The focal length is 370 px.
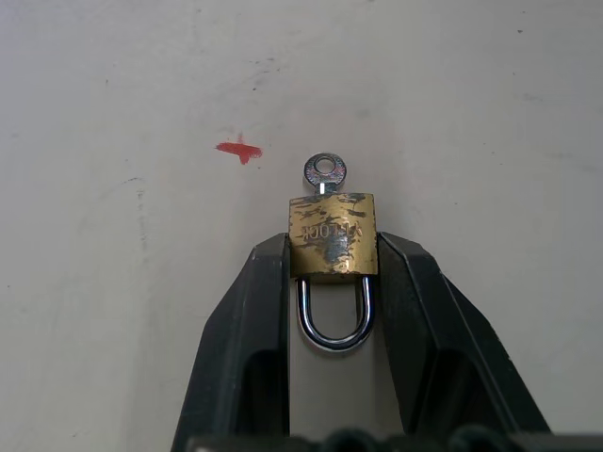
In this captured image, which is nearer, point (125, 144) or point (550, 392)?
point (550, 392)

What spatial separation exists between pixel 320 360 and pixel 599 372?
0.062m

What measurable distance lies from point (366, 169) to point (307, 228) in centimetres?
2.4

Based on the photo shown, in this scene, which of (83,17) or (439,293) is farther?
(83,17)

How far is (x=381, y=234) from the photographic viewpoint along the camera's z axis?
0.100m

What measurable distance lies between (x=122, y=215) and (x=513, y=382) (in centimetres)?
10.8

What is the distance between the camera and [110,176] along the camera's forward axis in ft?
0.392

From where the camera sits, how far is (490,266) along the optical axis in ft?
0.298

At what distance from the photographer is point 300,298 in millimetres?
105

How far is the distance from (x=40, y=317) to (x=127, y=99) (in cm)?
7.8

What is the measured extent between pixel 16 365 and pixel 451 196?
0.126 m

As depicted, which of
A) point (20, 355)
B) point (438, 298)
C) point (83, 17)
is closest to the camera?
point (438, 298)

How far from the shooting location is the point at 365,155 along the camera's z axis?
0.356 feet

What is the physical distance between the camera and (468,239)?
0.094m

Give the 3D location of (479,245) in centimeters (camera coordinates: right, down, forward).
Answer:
(4.5, 0.5, 9.3)

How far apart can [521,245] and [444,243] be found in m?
0.020

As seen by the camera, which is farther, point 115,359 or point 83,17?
point 83,17

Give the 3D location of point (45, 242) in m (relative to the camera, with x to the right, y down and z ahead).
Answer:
(-0.078, 0.005, 0.113)

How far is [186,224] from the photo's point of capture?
0.108m

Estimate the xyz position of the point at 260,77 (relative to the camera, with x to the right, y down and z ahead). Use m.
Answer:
(-0.014, -0.051, 0.128)

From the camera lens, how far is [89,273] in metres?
0.107

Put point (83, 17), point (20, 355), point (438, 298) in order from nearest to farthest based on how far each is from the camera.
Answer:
point (438, 298), point (20, 355), point (83, 17)

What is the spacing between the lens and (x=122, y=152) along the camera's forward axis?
0.403 feet
